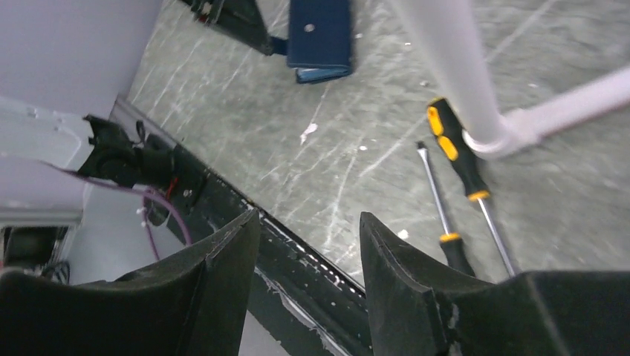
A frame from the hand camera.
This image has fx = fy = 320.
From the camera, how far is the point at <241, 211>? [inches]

Approx. 18.2 in

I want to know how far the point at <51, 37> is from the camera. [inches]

Approx. 23.5 in

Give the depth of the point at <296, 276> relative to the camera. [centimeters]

Approx. 39.8 cm

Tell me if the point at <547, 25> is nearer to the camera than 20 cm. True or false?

False

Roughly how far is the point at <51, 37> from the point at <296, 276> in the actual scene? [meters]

Approx. 0.641 m

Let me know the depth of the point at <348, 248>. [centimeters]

Approx. 36.5 cm

